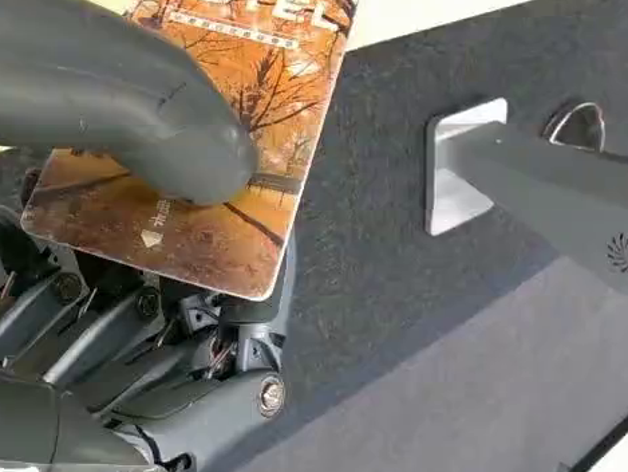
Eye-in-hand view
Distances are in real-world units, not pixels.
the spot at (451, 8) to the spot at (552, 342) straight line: 229 centimetres.
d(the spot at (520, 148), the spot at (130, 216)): 149 centimetres.
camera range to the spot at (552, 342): 240 centimetres.
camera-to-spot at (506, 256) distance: 198 centimetres.
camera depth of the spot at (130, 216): 12 centimetres.
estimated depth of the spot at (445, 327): 188 centimetres.
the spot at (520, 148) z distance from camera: 149 centimetres.
